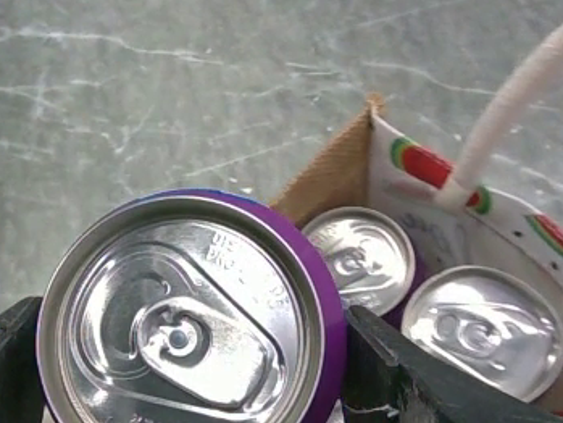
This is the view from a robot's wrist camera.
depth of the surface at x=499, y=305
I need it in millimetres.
Somewhere near 237 millimetres.
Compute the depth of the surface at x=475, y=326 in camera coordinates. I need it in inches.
Its depth is about 9.2 inches.
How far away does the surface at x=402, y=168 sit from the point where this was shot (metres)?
Estimated at 0.279 metres.
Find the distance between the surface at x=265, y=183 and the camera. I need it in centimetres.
43.7 centimetres.
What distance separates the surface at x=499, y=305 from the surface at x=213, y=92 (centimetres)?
~29.7 centimetres
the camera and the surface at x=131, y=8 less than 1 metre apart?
Yep.
